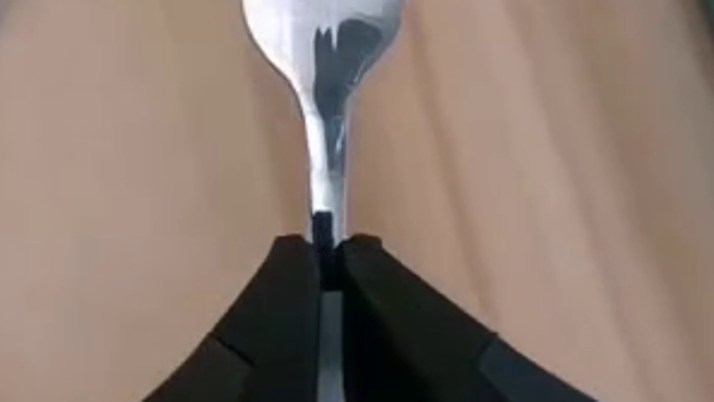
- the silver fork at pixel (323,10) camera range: 0.112 m
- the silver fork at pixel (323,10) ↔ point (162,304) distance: 0.112 m
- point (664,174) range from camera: 0.246 m
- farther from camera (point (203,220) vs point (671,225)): point (671,225)
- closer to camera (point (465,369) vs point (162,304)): point (465,369)
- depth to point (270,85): 0.216 m
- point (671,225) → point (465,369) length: 0.191 m
